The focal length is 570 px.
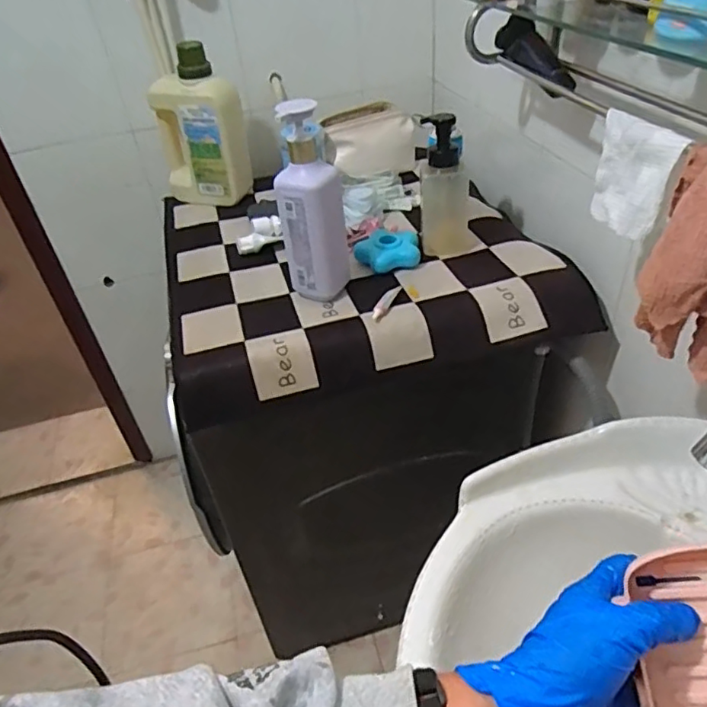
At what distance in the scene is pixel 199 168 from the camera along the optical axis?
1043 mm

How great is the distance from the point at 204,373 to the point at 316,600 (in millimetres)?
571

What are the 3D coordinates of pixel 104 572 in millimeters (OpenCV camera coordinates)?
(-623, 549, 1431)

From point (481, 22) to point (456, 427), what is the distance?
59.0 cm

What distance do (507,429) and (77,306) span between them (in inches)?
40.98

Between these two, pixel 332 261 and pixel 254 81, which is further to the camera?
pixel 254 81

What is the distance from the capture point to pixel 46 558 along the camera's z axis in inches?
60.62

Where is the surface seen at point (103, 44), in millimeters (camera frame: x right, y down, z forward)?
(-444, -550, 1017)

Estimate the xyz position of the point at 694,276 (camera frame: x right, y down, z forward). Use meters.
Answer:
(0.289, -0.066, 0.485)

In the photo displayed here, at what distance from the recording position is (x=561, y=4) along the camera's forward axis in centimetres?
64.8

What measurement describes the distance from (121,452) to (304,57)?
4.012 feet

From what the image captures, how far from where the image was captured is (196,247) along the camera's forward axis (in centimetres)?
97.2

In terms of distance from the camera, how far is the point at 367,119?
3.535 feet

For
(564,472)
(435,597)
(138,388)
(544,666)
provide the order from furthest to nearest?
(138,388), (564,472), (435,597), (544,666)

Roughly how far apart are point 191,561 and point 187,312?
84.5 cm

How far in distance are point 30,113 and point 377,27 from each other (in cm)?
68.5

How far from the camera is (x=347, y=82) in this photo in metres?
1.198

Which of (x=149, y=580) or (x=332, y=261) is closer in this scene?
(x=332, y=261)

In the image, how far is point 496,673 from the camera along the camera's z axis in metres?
0.295

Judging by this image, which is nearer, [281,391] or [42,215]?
[281,391]

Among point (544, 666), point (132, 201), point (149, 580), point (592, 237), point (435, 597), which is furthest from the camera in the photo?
point (149, 580)

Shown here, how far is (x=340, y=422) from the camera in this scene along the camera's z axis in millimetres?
885

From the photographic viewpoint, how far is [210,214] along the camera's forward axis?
3.448 ft
